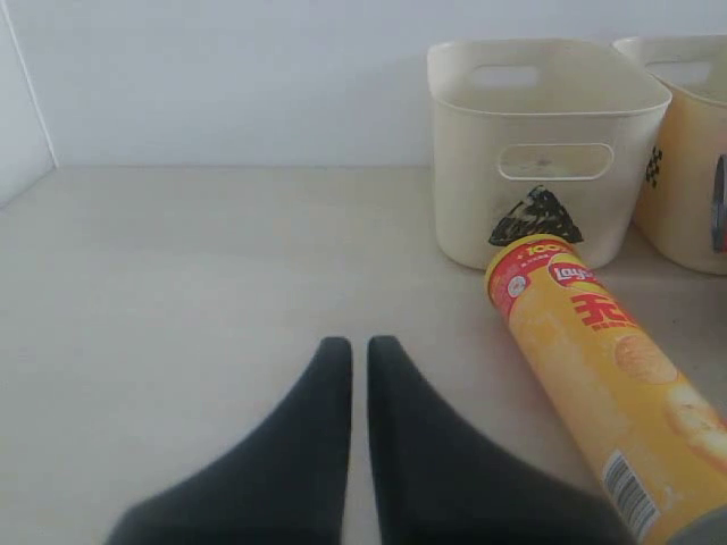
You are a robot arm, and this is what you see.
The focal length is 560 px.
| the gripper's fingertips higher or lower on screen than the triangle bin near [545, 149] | Lower |
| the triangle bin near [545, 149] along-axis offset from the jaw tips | 31.9 cm |
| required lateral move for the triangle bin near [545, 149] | Right |
